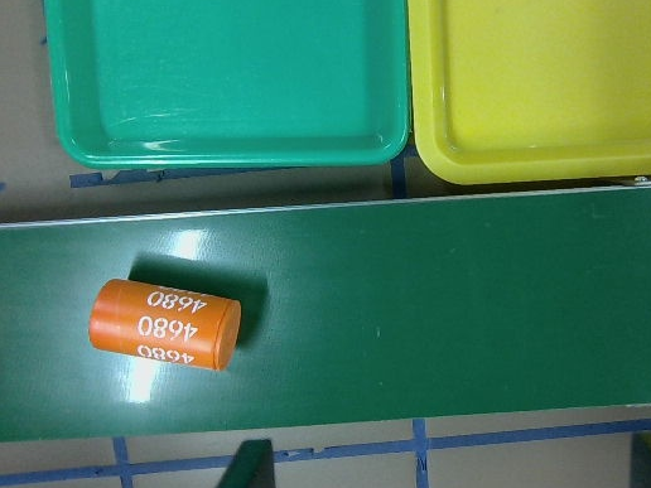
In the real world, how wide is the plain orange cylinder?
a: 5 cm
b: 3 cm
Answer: a
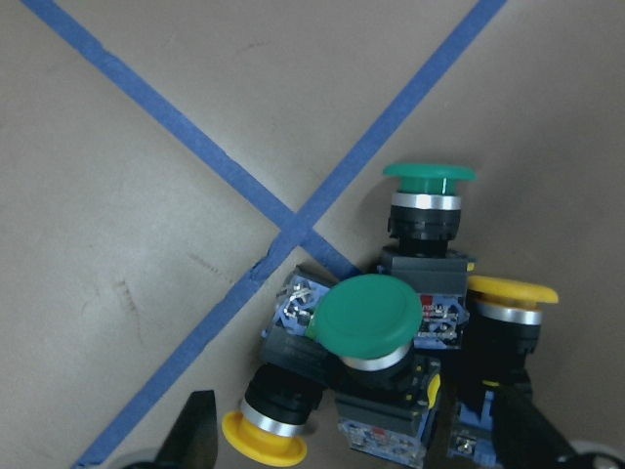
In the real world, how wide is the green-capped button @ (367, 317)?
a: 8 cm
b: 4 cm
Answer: b
